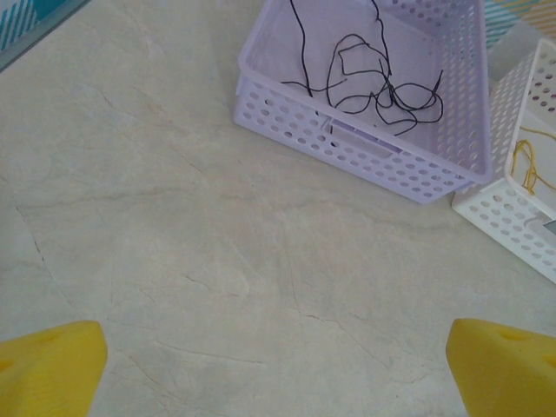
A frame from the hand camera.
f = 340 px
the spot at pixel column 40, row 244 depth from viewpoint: 10.1 inches
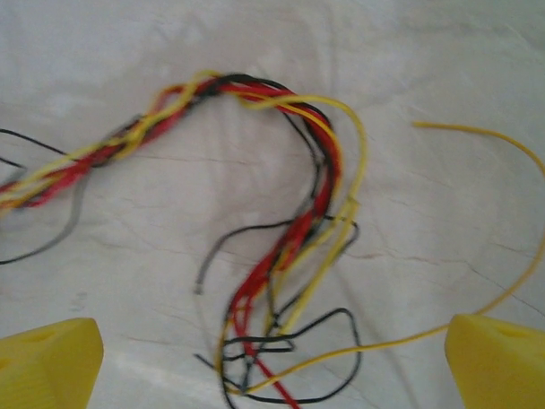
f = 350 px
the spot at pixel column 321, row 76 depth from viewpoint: 7.5 inches
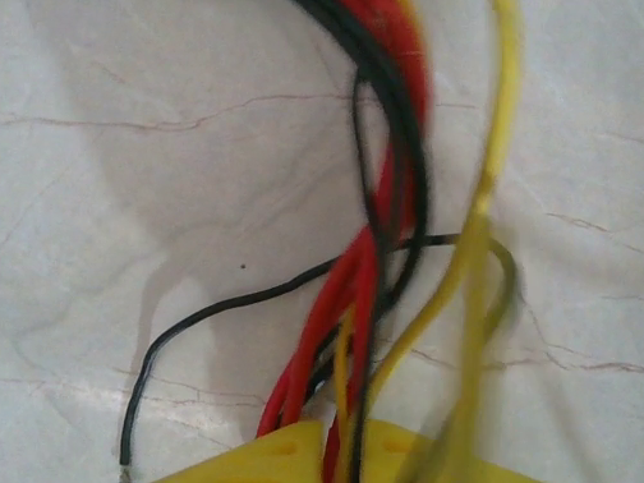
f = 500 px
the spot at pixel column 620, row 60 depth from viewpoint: 3.4 inches
